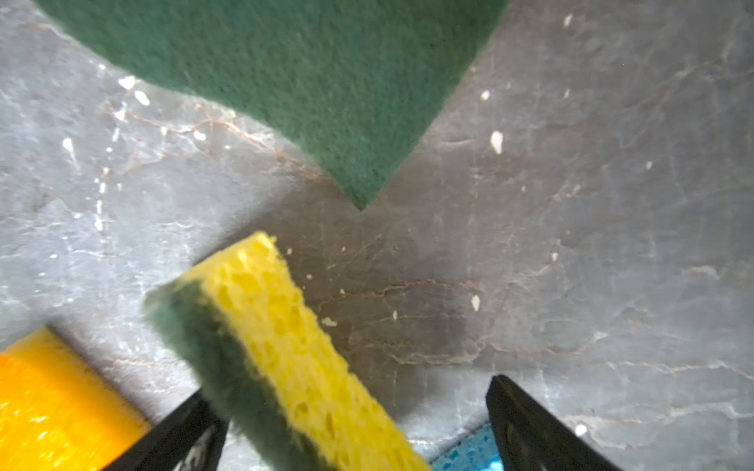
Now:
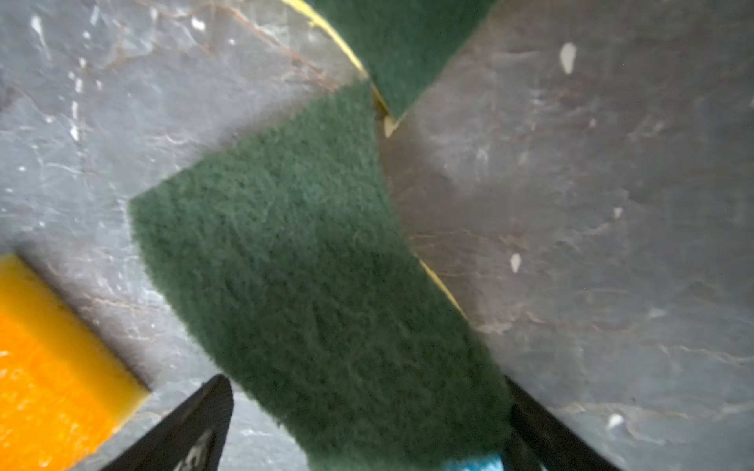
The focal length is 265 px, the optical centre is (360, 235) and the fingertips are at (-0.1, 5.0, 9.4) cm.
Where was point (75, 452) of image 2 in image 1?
out of view
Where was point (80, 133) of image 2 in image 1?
[103, 224]
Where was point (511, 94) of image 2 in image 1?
[456, 172]
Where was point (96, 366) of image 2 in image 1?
[119, 420]
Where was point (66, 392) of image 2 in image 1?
[96, 447]
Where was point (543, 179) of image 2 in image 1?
[490, 234]
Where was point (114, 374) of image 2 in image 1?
[135, 425]
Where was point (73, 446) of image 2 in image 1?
out of view
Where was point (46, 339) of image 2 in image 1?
[76, 401]
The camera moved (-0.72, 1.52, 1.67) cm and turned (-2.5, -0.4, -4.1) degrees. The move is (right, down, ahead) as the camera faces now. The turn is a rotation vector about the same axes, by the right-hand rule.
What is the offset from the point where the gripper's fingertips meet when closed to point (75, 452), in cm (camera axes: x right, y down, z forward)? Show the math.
In image 1: out of view, so can't triangulate
Depth: about 9.1 cm
Right of the camera: about -9.9 cm
Down from the camera: about 7.1 cm
Offset = (right, down, depth) - fingertips = (-9.9, 7.1, 9.1) - (-0.1, 5.0, 9.4) = (-9.8, 2.1, -0.3) cm
Between the fingers? no
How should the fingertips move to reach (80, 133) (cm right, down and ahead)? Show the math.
In image 1: (103, 224)
Lens distortion: small
With the camera's turn undone = (103, 224) rotated by (2.5, 0.4, 4.1) degrees = (107, 194)
Shift in y = 194 - 133 = 61 px
Pixels from centre = 194 - 235 = -41 px
Depth = (focal length * move down - pixels from centre * move ahead) / shift = (265 * 1.52 - (-41) * 1.67) / 61 = (402.8 - (-68.47)) / 61 = 471.27 / 61 = 7.7 cm
Right of the camera: about -8.2 cm
Down from the camera: about -2.8 cm
Offset = (right, down, depth) - fingertips = (-8.2, -2.8, 7.7) - (-0.1, 5.0, 9.4) = (-8.1, -7.8, -1.7) cm
Between the fingers? no
